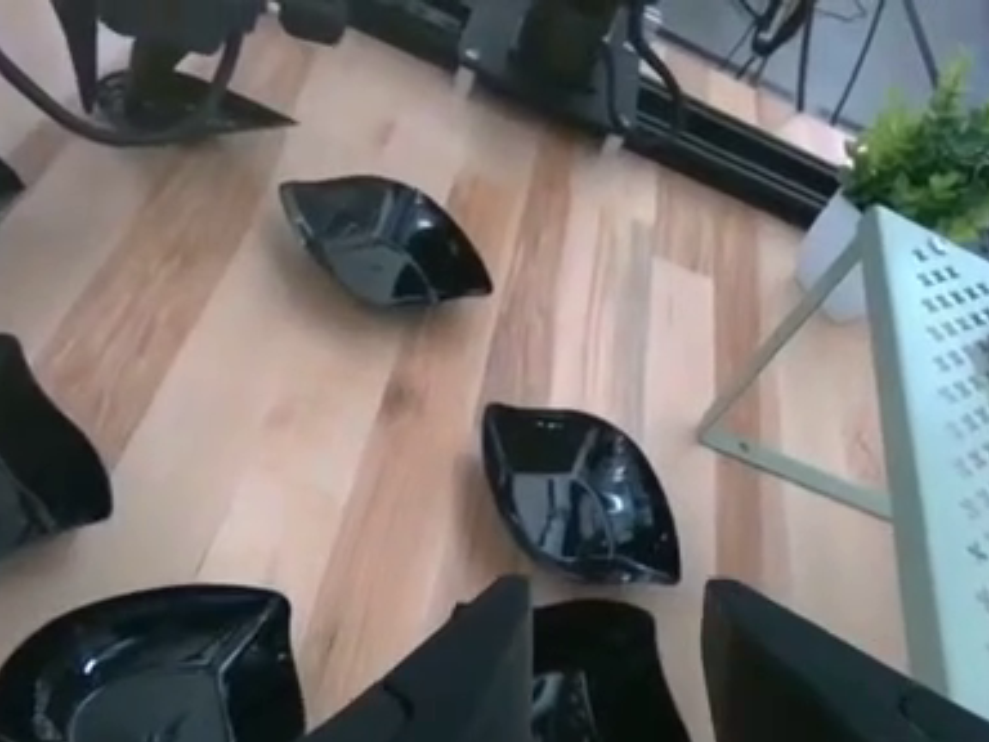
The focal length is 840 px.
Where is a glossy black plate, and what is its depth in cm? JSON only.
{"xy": [580, 498], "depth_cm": 36.0}
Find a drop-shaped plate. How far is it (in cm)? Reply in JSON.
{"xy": [145, 691], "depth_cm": 25.9}
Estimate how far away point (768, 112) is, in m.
0.698
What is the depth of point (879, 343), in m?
0.297
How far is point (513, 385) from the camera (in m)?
0.422
